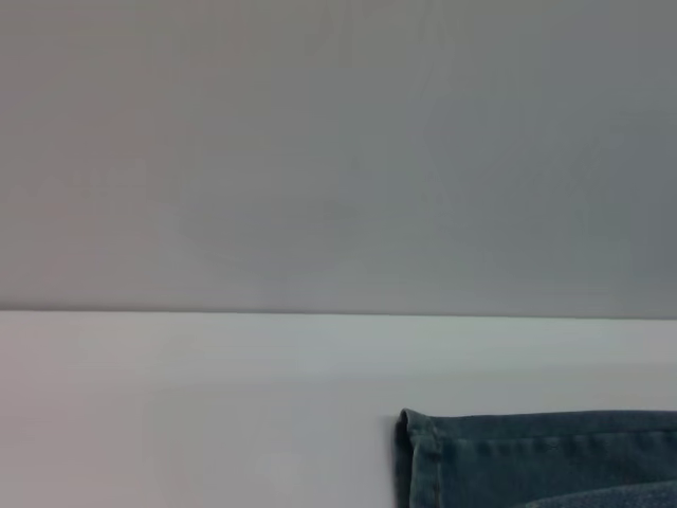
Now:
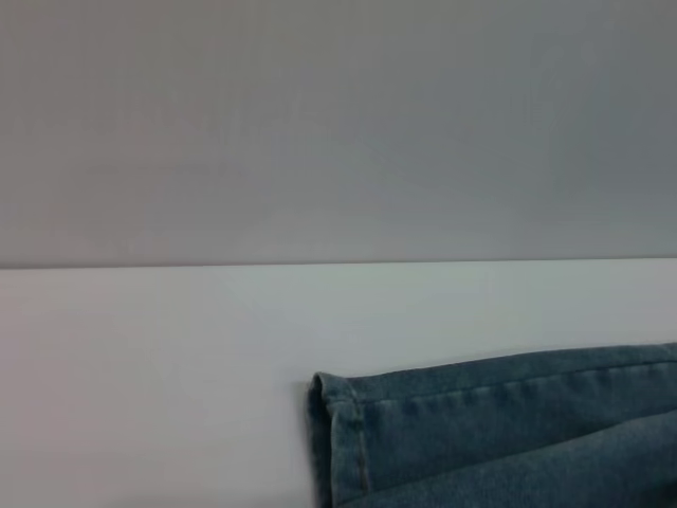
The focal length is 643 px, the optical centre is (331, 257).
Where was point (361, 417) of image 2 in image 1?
[439, 451]
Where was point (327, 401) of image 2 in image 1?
[411, 434]
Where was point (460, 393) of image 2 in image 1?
[531, 440]
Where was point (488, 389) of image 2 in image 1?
[557, 440]
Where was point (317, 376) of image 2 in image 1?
[404, 411]
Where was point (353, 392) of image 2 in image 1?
[435, 429]
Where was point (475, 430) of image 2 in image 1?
[542, 473]
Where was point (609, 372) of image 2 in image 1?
[675, 434]
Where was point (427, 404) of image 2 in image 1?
[500, 447]
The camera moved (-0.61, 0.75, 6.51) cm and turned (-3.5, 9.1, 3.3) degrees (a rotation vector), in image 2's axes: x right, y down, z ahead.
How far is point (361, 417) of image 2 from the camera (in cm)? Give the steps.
Match in image 1: (439, 451)
Lens distortion: small
With the camera's turn undone = (439, 451) rotated by (3.5, -9.1, -3.3) degrees = (345, 403)
Shift in x = 345 - 361 = -16 px
Pixels from centre = 345 - 331 = 14 px
Depth = (focal length * move right - pixels from centre * move ahead) / shift = (643 * (-0.61) - 14 * 6.51) / (-16) = (-392.23 - 91.14) / (-16) = -483.37 / (-16) = 30.2 cm
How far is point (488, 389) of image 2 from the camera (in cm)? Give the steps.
Match in image 1: (557, 440)
Lens distortion: small
With the camera's turn undone = (557, 440) rotated by (3.5, -9.1, -3.3) degrees = (453, 382)
Shift in x = 453 - 488 = -35 px
Pixels from centre = 453 - 331 = 122 px
Depth = (focal length * move right - pixels from centre * move ahead) / shift = (643 * (-0.61) - 122 * 6.51) / (-35) = (-392.23 - 794.22) / (-35) = -1186.45 / (-35) = 33.9 cm
